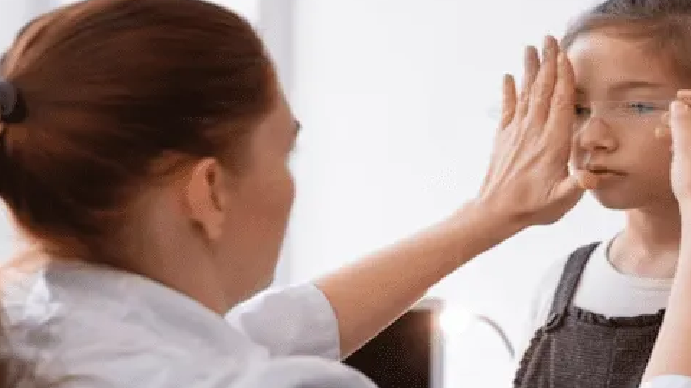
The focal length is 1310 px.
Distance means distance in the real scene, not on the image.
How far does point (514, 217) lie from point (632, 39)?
0.66ft

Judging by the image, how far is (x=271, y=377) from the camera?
766 millimetres

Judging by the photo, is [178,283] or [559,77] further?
[559,77]

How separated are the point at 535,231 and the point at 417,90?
0.31 m

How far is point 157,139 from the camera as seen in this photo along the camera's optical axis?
0.83 meters

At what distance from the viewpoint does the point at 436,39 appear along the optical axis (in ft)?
6.80

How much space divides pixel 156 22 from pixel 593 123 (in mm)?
495

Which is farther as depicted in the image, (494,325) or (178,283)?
(494,325)

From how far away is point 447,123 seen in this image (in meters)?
2.05

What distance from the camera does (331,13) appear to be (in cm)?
220

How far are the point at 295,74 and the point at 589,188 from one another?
1.13 meters

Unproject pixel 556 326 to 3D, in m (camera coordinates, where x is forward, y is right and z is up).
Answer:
(1.31, 0.21, -0.13)

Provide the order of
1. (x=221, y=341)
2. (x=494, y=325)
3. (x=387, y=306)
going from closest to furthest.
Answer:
(x=221, y=341) → (x=387, y=306) → (x=494, y=325)

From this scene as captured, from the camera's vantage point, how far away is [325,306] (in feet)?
3.80

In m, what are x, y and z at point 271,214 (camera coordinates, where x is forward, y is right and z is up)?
(0.91, -0.05, -0.01)

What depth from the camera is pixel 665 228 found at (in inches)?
49.3

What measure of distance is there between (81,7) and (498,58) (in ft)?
4.02

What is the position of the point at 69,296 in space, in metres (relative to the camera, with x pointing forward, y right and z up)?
(0.82, -0.17, -0.06)

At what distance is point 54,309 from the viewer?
816mm

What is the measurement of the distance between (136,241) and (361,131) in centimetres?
132

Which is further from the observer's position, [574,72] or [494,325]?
[494,325]

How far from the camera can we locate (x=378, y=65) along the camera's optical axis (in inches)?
84.4

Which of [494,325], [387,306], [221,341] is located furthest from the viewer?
[494,325]
